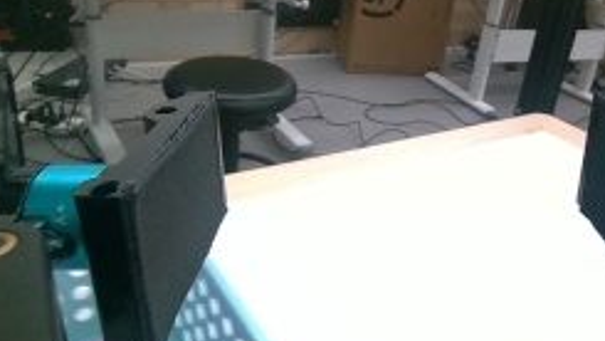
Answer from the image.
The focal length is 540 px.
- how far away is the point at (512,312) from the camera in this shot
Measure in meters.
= 0.385
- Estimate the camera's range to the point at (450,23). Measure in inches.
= 106.9
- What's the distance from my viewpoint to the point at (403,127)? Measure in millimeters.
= 2173
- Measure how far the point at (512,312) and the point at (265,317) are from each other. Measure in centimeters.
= 17.6
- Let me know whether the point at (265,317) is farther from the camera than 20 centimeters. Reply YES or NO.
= YES
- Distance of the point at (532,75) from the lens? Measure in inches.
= 57.6
